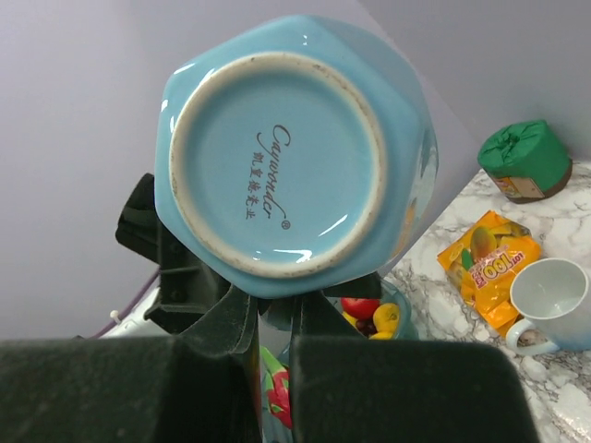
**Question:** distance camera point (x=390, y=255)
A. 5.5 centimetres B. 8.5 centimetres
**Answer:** B.

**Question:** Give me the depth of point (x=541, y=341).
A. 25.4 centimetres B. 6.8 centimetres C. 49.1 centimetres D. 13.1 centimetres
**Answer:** C.

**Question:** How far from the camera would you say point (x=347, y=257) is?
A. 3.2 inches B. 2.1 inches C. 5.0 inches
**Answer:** A.

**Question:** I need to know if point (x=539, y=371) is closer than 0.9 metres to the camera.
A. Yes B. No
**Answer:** A.

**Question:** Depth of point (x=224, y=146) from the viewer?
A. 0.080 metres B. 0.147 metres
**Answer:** A.

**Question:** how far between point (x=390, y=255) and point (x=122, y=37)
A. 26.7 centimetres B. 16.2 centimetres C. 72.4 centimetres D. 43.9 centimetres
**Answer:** C.

